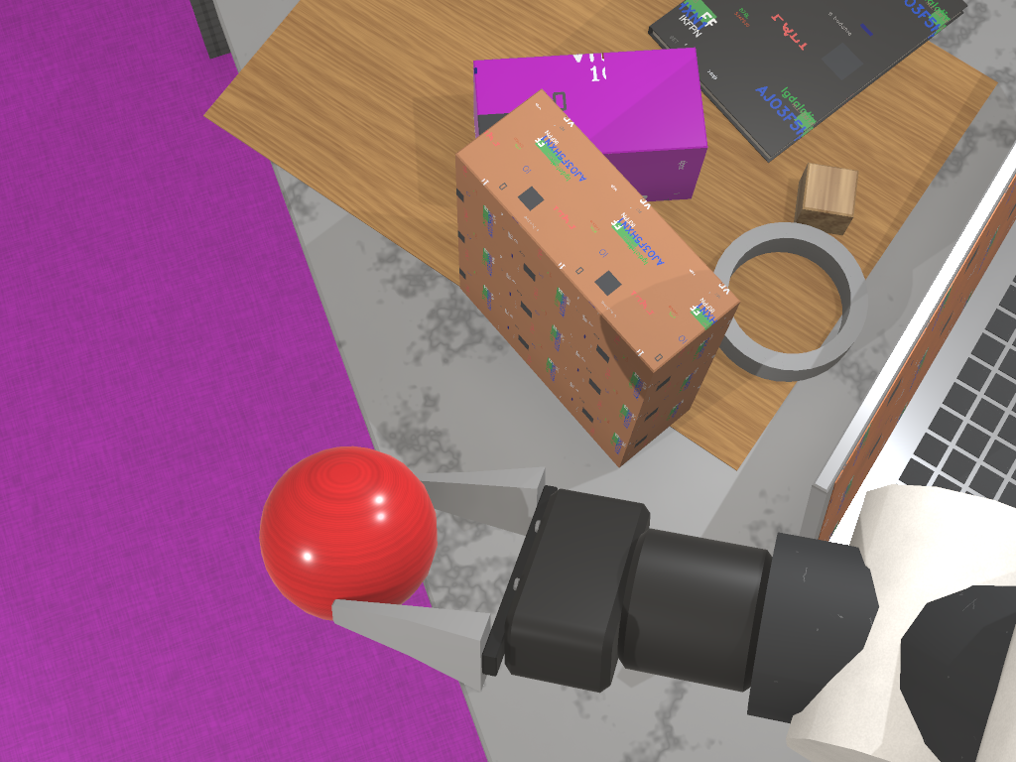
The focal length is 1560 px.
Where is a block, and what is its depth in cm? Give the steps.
Position in the image: (826, 197)
Edge pixels: (821, 229), (831, 167)
Span in the image = √((831 - 821)² + (229 - 167)²) = 63 px
Physical span ≈ 4.0 cm
Depth = focal length × physical span / span in the image = 1560 × 4.0 / 63 = 99.0 cm
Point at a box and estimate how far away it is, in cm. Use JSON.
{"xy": [585, 277], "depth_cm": 77.4}
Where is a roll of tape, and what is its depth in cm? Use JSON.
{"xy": [832, 265], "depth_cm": 97.4}
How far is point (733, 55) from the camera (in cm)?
102.2
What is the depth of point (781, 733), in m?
0.907
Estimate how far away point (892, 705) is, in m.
0.553
